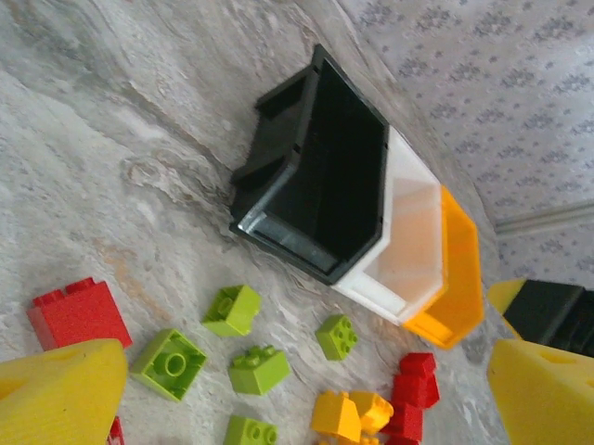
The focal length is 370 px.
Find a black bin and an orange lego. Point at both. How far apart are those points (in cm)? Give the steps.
Black bin: at (308, 203), depth ≈ 38.0 cm
Orange lego: at (335, 417), depth ≈ 30.7 cm
Gap across the image ≈ 18.7 cm
Depth gap = 38.0 − 30.7 = 7.3 cm
Distance = √(gap across the image² + depth gap²) = √(18.7² + 7.3²) = 20.1 cm
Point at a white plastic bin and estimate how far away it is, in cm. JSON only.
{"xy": [396, 277], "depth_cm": 42.9}
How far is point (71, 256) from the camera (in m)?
0.213
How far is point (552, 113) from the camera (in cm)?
65.3
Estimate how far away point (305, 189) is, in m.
0.381
